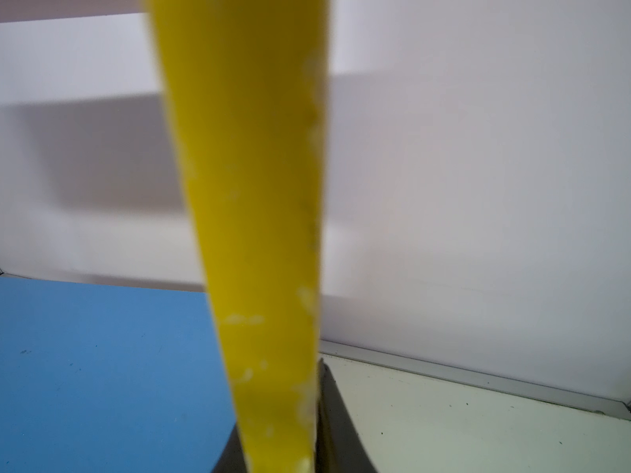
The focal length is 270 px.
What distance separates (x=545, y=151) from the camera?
27.3cm

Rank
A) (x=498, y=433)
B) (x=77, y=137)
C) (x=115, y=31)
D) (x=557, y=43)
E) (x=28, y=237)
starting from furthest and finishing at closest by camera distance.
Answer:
(x=28, y=237) > (x=77, y=137) > (x=498, y=433) > (x=115, y=31) > (x=557, y=43)

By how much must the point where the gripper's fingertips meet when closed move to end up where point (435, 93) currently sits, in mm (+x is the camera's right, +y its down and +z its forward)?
(122, -175, 166)

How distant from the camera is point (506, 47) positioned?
9.39 inches

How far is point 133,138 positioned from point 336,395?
0.41 m

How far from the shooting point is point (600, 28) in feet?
0.74

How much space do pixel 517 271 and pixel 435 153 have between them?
0.558 feet

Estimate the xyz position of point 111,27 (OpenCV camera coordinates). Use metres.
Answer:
(-0.239, -0.228, 0.280)

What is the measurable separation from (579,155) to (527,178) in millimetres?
39

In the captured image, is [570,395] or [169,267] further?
[169,267]

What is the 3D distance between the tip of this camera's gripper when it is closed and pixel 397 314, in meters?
0.34

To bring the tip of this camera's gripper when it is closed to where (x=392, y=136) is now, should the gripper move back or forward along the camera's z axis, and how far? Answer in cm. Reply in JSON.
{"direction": "forward", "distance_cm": 19.1}

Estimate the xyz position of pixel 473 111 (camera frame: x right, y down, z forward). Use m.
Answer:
(0.147, -0.110, 0.265)

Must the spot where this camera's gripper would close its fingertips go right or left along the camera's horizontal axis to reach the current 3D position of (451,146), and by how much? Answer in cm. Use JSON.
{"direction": "right", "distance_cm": 14.6}

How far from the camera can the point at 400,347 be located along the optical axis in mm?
431

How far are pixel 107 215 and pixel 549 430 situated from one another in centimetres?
67.0

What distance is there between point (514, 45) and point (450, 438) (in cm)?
36.8

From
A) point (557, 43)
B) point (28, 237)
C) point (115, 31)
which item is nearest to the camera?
point (557, 43)

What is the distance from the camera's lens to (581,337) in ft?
1.21

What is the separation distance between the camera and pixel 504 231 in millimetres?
317

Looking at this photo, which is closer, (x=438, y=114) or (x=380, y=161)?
(x=438, y=114)

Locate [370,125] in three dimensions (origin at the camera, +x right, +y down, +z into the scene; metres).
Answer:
(0.057, -0.109, 0.285)

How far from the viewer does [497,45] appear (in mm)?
239

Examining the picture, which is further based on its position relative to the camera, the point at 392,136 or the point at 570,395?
the point at 570,395

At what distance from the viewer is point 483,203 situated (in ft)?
1.00

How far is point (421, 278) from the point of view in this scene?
0.36 m

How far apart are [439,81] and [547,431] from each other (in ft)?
1.22
